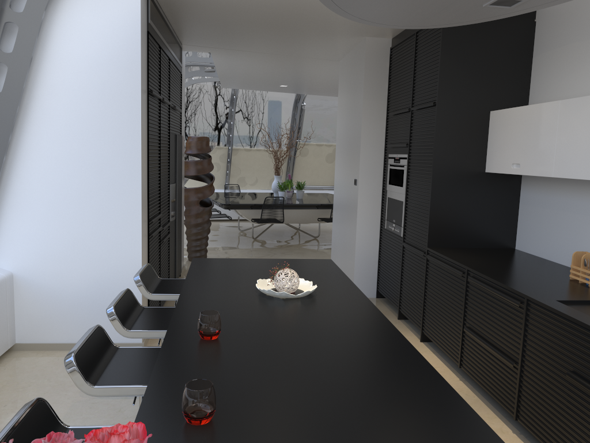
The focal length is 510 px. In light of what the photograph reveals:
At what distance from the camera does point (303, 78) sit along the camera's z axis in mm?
8697

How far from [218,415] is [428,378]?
29.4 inches

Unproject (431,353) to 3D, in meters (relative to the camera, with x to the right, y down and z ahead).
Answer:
(1.15, 1.11, 4.28)

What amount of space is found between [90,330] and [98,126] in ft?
7.24

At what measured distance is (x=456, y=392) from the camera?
1.68m

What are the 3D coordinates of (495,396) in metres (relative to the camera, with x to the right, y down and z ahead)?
(1.29, 1.12, 3.29)

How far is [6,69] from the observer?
3.78 m

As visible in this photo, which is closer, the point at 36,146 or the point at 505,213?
the point at 36,146

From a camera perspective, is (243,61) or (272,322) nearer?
(272,322)

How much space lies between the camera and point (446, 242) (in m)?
4.45

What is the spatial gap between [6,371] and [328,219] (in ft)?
21.1

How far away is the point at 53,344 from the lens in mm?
4063

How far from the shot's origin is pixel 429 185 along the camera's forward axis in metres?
4.44

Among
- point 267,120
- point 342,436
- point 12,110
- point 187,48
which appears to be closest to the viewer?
point 342,436

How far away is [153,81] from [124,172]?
3.11ft

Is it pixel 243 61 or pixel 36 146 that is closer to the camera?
pixel 36 146

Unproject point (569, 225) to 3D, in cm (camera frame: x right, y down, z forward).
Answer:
(205, 3, 382)

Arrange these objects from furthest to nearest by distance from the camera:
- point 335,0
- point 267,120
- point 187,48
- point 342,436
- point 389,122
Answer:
1. point 267,120
2. point 187,48
3. point 389,122
4. point 342,436
5. point 335,0

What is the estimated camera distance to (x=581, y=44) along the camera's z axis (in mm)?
3730

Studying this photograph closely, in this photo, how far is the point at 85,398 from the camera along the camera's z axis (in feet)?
10.9

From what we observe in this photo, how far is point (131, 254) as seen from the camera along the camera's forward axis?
405 cm

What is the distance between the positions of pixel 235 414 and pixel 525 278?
99.4 inches

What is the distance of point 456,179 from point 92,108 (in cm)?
301
